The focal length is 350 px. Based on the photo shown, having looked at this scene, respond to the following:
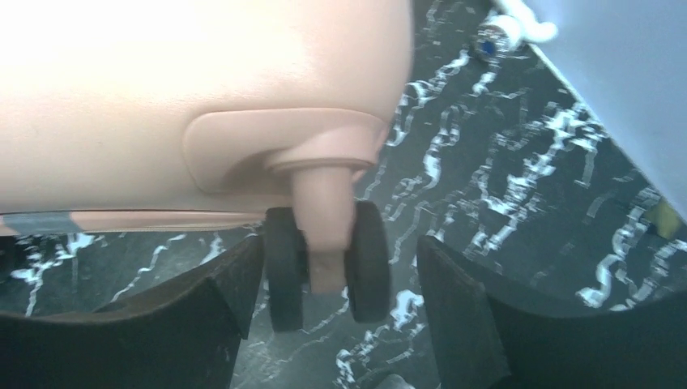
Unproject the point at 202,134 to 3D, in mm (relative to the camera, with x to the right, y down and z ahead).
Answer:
(-48, -22, 119)

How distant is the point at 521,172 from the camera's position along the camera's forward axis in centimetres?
36.6

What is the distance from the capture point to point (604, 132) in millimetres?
382

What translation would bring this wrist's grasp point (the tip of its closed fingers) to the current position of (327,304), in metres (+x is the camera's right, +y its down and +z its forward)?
(-0.014, 0.081, 0.183)

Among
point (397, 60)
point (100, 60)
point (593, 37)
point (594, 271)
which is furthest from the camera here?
point (594, 271)

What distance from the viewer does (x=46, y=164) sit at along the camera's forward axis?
0.395 feet

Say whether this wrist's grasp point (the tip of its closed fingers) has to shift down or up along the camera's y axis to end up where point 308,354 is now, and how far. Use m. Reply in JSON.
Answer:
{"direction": "down", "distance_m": 0.127}

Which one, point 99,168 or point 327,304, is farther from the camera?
point 327,304

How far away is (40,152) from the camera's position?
0.117 m

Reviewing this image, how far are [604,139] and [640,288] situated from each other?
0.165m

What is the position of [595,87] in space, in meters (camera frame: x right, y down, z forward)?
(0.263, -0.115, 0.363)

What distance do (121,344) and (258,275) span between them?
0.279ft

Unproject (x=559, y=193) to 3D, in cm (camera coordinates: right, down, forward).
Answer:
(22.8, -0.5, 37.0)

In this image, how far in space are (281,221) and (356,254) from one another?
0.032 m

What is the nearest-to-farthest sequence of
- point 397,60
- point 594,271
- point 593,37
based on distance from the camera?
point 397,60
point 593,37
point 594,271

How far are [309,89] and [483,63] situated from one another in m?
0.316

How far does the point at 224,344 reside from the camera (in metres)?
0.099

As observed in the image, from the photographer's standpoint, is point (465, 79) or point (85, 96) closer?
point (85, 96)

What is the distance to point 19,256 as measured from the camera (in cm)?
30.1

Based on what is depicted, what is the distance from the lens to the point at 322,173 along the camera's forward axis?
0.132 m

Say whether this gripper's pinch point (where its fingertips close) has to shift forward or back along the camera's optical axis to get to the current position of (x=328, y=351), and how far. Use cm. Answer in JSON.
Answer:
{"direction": "forward", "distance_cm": 18.0}

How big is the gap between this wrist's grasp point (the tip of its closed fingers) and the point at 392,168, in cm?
21.0

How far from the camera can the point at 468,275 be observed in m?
0.096

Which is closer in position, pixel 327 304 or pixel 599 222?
pixel 327 304

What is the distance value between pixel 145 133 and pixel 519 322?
4.81 inches

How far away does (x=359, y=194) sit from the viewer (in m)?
0.342

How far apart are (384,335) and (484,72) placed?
0.286 meters
